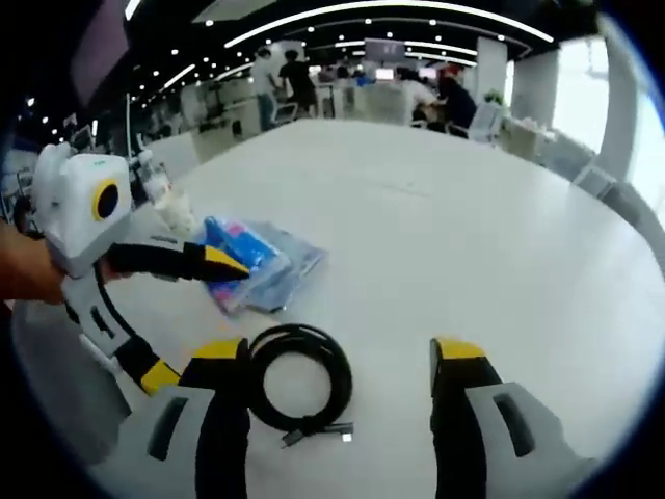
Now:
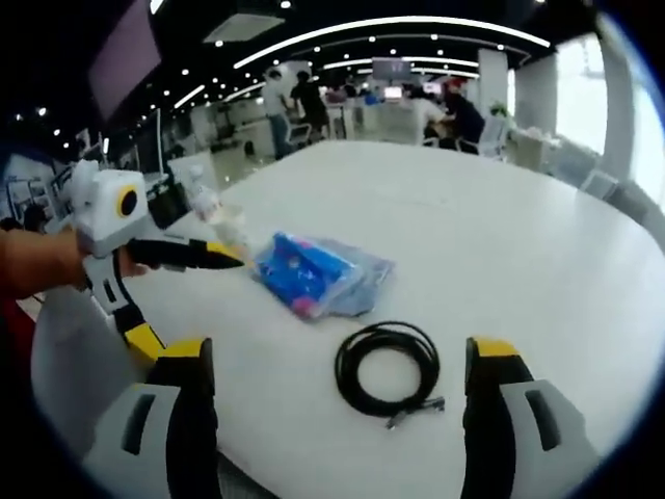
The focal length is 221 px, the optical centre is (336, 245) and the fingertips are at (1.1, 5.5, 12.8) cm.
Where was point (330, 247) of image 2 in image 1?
[262, 232]
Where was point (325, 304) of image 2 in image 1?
[241, 295]
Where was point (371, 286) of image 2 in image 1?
[295, 277]
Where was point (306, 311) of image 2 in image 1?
[222, 303]
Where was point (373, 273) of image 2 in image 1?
[301, 263]
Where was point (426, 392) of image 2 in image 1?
[336, 412]
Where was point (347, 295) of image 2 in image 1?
[268, 286]
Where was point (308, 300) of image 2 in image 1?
[224, 291]
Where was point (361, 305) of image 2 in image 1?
[278, 299]
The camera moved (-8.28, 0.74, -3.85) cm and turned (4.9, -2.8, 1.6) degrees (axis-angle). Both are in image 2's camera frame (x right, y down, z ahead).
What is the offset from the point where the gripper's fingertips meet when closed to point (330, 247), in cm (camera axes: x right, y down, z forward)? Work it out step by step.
Match in image 1: (262, 232)
Lens distortion: small
Without the rotation = (262, 232) rotated by (-4.9, 2.8, -1.6) degrees = (274, 253)
Shift in x = 274 - 330 = -56 px
Pixels from centre = 274 - 336 = -62 px
Depth = (focal length * move right - pixels from centre * move ahead) / shift = (221 * (-8.28) - (-62) * (-3.85)) / (-56) = (-1829.88 - 238.7) / (-56) = -2068.58 / (-56) = 36.9 cm
Right of the camera = (x - centre x) * depth / focal length = (330 - 336) * 36.9 / 221 = -1.0 cm
Down from the camera = (y - centre y) * depth / focal length = (247 - 245) * 36.9 / 221 = 0.3 cm
Offset = (right, down, depth) - fingertips = (-1.0, 0.3, 36.9) - (1.1, 5.5, 12.8) = (-2.1, -5.2, 24.1) cm
Between the fingers? no
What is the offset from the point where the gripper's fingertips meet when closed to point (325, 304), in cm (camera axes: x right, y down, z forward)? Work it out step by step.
Match in image 1: (241, 295)
Lens distortion: too large to triangulate
Depth by eye: about 27.4 cm
Right of the camera = (x - centre x) * depth / focal length = (325 - 336) * 27.4 / 221 = -1.4 cm
Down from the camera = (y - centre y) * depth / focal length = (304 - 245) * 27.4 / 221 = 7.3 cm
Offset = (right, down, depth) - fingertips = (-1.4, 7.3, 27.4) - (1.1, 5.5, 12.8) = (-2.5, 1.8, 14.6) cm
Between the fingers? no
